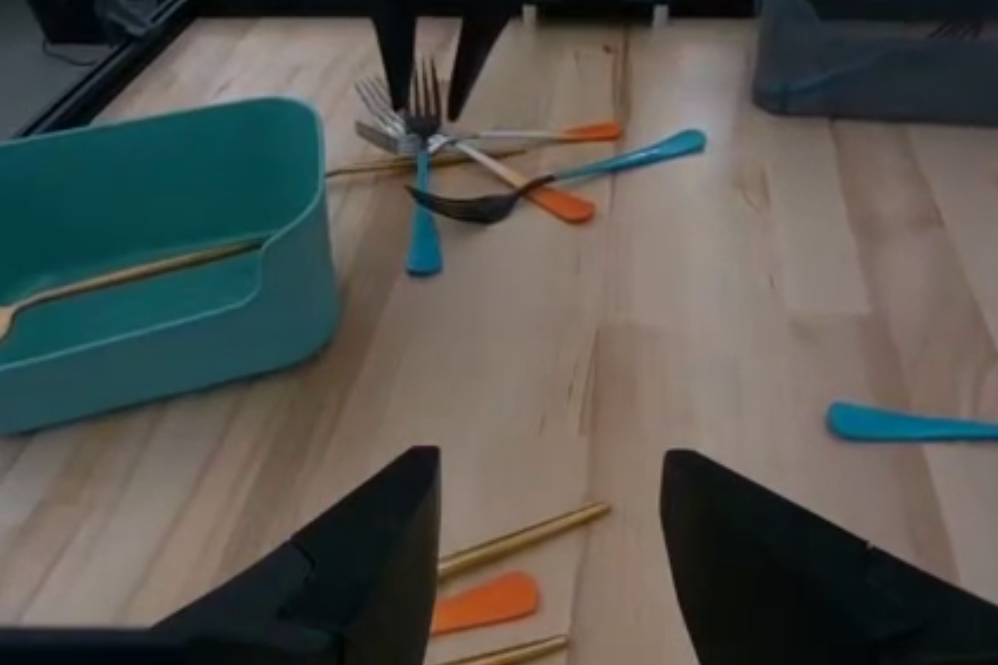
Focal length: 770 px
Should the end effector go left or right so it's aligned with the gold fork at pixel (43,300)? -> Easy: left.
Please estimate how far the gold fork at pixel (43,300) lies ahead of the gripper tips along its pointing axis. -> 23.9 centimetres or so.
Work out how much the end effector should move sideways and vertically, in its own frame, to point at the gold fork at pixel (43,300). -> Move 21.7 centimetres to the left and 3.8 centimetres down.
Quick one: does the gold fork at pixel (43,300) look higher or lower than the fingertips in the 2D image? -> In the 2D image, the gold fork at pixel (43,300) appears higher than the fingertips.
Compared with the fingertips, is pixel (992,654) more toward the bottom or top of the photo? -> Pixel (992,654) is nearer the bottom of the photo than the fingertips.
